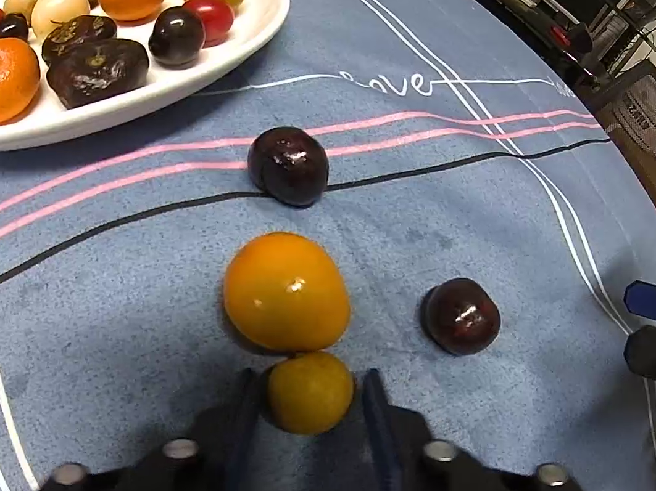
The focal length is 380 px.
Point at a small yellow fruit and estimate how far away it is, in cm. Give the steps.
Position in the image: (311, 393)
Edge pixels: (266, 393), (353, 393)
Span in the image = 353 − 266 = 87 px
True span ≈ 2.7 cm
Distance = focal length × true span ÷ span in the image = 380 × 2.7 ÷ 87 = 11.8 cm
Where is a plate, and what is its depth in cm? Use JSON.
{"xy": [247, 48], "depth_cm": 14.5}
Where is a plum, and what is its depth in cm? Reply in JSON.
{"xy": [460, 315], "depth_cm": 13.8}
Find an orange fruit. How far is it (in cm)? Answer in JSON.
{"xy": [284, 291], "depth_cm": 11.0}
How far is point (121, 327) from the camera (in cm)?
12.2
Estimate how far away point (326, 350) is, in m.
0.14
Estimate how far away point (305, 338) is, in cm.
11.6
